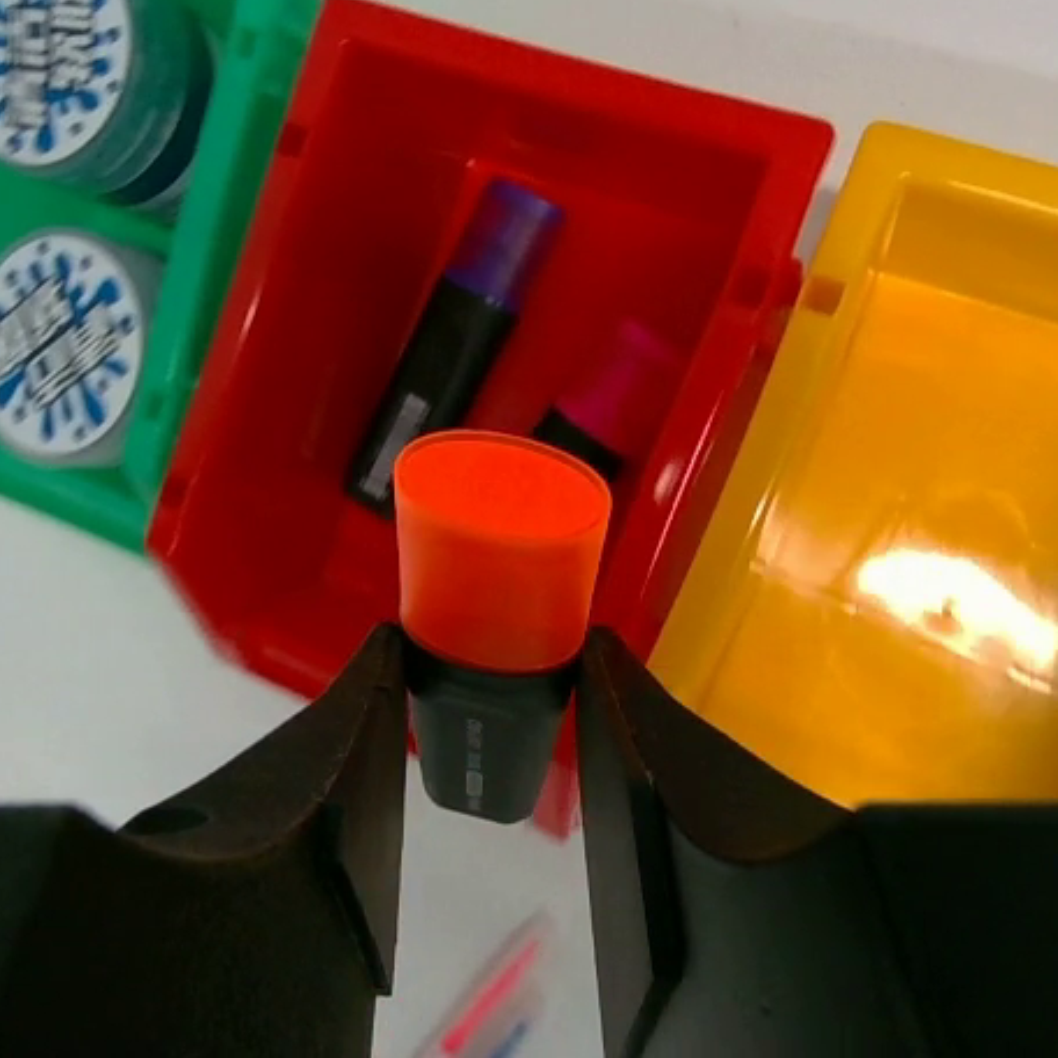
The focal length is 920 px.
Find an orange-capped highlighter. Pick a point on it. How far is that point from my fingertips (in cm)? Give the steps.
Where the fingertips would meet: at (496, 645), depth ≈ 14.9 cm
Orange-capped highlighter: at (504, 513), depth ≈ 11.6 cm
Ahead = object depth - fingertip depth = 11.6 - 14.9 = -3.3 cm
Right of the fingertips ≈ 0.2 cm
Down from the fingertips ≈ -2.1 cm
Straight-line distance = √(ahead² + right² + down²) = √((-3.3)² + 0.2² + (-2.1)²) = 3.9 cm
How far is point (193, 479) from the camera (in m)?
0.22
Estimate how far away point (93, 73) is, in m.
0.23
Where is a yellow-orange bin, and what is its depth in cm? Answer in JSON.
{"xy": [964, 588], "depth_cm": 23.6}
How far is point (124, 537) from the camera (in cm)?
27.4
